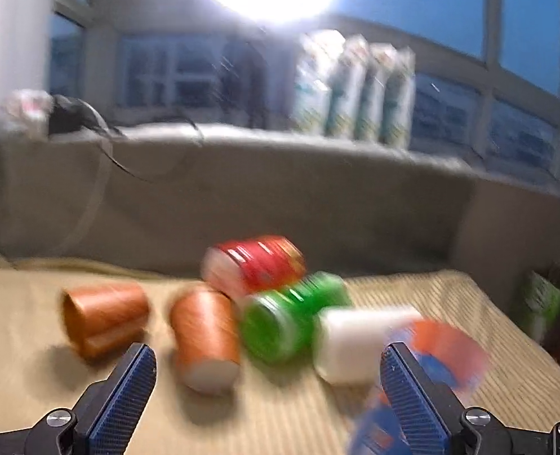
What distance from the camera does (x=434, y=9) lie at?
46.30 inches

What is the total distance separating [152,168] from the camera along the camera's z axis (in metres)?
0.455

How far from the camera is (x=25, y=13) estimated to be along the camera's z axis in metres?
0.458

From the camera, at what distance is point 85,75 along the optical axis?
0.969 meters

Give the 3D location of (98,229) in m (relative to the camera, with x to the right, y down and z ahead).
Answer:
(-0.268, 0.000, 0.463)

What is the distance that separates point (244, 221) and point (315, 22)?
100.0 centimetres

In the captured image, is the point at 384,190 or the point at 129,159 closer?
the point at 129,159

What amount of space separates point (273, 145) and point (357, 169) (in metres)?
0.133

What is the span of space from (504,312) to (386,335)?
0.619 meters

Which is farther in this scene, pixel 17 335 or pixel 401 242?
pixel 401 242

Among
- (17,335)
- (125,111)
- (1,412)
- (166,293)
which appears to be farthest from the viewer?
(125,111)

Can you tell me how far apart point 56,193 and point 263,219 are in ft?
1.043

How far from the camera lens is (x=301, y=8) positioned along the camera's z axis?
507mm

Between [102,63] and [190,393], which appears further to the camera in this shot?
[102,63]

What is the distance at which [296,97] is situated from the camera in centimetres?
68.0

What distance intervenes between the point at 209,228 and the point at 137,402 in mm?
413

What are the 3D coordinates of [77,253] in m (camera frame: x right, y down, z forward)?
(-0.310, 0.035, 0.467)

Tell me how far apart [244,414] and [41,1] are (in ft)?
2.830

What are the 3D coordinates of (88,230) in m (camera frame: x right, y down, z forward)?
(-0.285, 0.001, 0.461)

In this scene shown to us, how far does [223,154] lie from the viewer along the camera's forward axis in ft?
1.545

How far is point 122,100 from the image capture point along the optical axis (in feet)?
3.651

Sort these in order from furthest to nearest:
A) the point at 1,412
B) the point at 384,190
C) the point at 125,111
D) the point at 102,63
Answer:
the point at 125,111, the point at 102,63, the point at 384,190, the point at 1,412

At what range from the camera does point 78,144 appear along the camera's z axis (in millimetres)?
423
